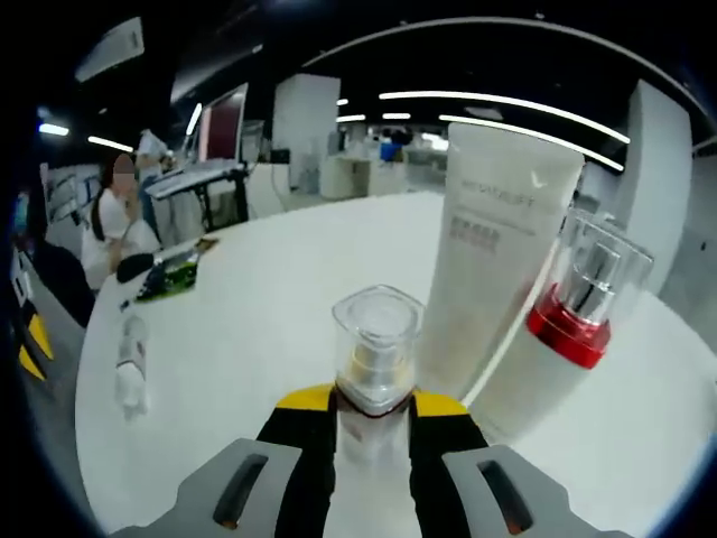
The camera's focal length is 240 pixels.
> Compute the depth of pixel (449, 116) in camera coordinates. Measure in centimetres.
361.2 centimetres
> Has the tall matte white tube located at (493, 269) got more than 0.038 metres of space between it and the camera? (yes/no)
yes
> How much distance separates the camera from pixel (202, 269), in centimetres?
31.3 centimetres
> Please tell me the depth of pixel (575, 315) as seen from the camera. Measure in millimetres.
62 millimetres
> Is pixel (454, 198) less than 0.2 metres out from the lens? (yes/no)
yes
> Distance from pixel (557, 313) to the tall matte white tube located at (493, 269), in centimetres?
3.2 centimetres
